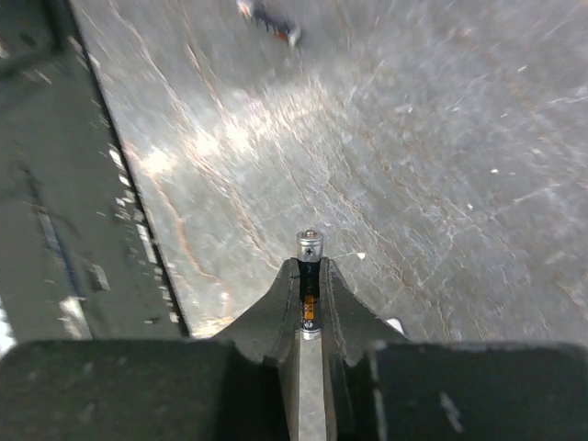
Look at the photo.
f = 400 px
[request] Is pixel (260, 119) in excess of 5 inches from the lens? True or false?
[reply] true
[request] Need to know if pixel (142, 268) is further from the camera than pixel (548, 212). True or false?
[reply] true
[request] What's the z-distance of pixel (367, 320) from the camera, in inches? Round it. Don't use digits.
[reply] three inches
